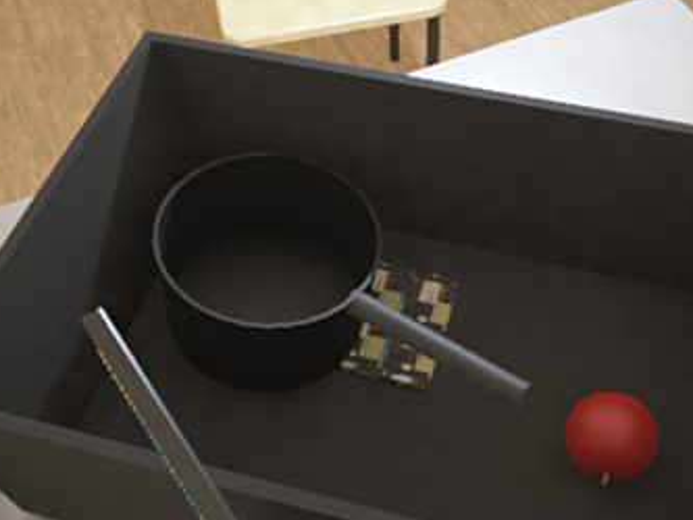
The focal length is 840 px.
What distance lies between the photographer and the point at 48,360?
2.441 ft

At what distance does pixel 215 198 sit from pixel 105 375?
20.7 centimetres

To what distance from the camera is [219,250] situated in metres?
0.878

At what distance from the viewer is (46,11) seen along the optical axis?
7.997 feet

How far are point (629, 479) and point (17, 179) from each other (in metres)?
1.723

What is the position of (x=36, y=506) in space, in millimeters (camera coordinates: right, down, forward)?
(-267, 214, 739)

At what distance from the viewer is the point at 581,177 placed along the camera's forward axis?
2.531 feet

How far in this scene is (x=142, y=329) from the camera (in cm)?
87.4

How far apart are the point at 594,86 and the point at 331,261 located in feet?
1.389

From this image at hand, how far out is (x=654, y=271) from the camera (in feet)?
2.768

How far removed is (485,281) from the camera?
0.878 m

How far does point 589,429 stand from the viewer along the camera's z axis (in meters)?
0.698

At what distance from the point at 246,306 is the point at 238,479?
0.313 m

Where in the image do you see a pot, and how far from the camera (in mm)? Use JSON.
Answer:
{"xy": [284, 271], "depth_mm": 869}

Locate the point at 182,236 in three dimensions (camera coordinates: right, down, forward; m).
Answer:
(-0.158, -0.023, 0.825)
